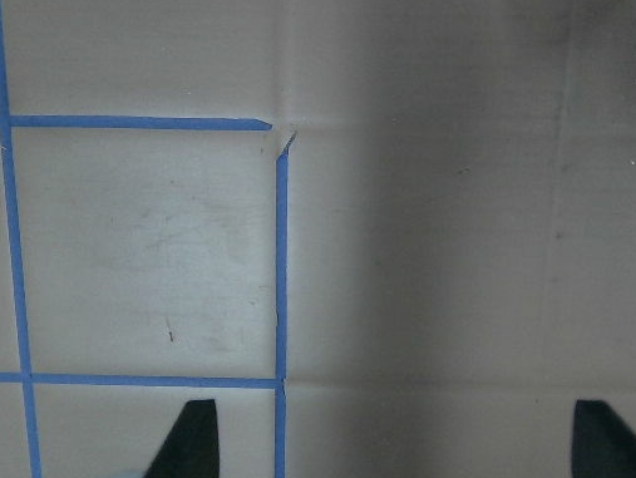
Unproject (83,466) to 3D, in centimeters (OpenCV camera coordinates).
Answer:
(-22.8, 22.1, 57.7)

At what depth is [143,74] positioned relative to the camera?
1.635ft

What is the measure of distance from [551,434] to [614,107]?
306 millimetres

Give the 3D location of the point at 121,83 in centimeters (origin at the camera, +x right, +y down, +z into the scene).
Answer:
(-16.8, -13.3, 50.1)

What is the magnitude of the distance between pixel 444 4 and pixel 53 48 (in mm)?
332

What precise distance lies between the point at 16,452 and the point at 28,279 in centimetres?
17.7

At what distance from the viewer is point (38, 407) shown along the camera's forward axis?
56.6 centimetres

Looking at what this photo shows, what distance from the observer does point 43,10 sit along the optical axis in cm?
49.1

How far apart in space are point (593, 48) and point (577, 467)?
1.416 ft

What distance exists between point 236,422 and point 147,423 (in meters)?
0.086

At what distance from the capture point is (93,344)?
1.808 feet

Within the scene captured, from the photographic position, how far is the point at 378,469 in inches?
22.26

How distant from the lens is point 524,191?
503mm

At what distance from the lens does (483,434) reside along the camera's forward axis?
1.813ft

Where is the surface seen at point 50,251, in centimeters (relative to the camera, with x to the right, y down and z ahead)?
(-24.2, 1.1, 53.4)

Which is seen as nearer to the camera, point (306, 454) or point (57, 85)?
point (57, 85)

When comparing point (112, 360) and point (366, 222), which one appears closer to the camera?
point (366, 222)

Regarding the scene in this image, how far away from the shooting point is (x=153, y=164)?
1.686ft

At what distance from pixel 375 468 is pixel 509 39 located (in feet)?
1.350

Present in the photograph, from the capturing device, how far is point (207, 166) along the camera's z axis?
20.16 inches

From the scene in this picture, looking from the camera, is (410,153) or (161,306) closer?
(410,153)
